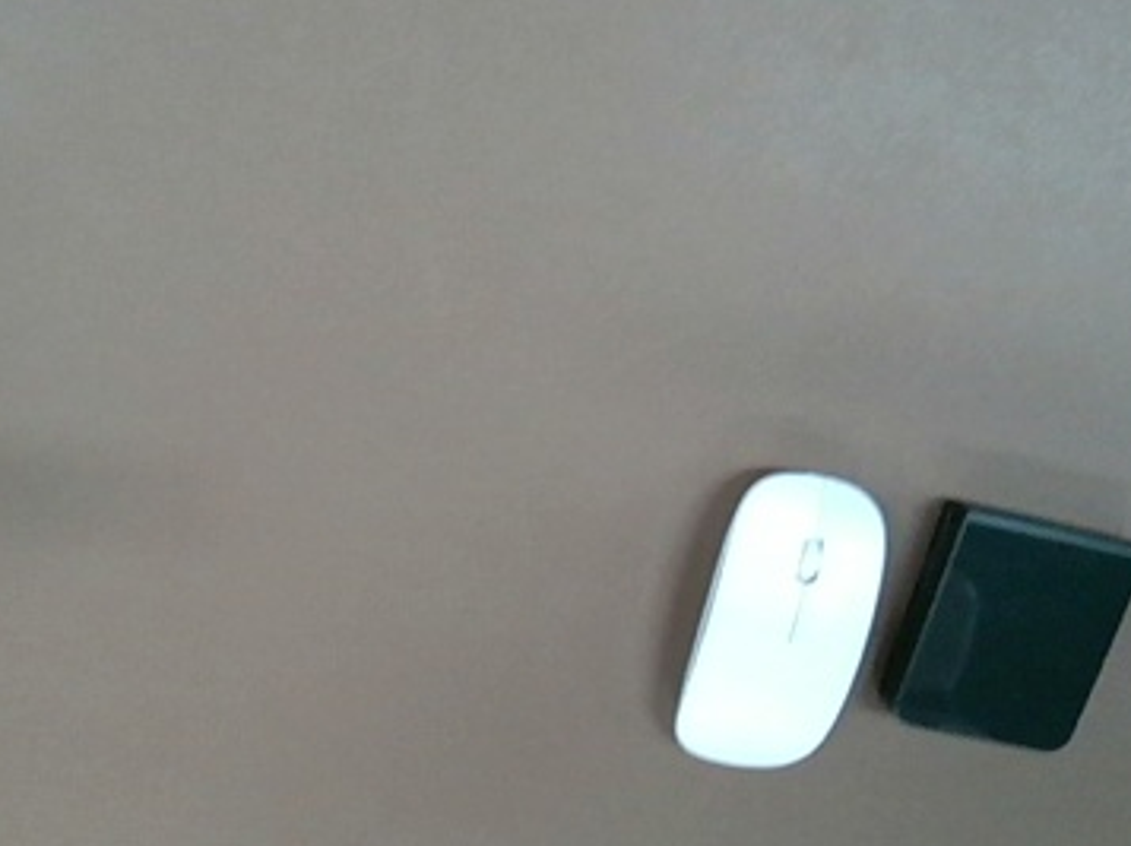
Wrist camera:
Need the mouse's length.
Options: 11.2 cm | 20.0 cm
11.2 cm
If you measured straight from the mouse @ column 780, row 622 to the phone @ column 1021, row 628 with a ruler, what would you get?
Options: 9.2 cm | 4.4 cm
9.2 cm
Let's figure out how wide the mouse is.
Options: 6.0 cm | 27.9 cm | 13.0 cm | 2.8 cm
6.0 cm
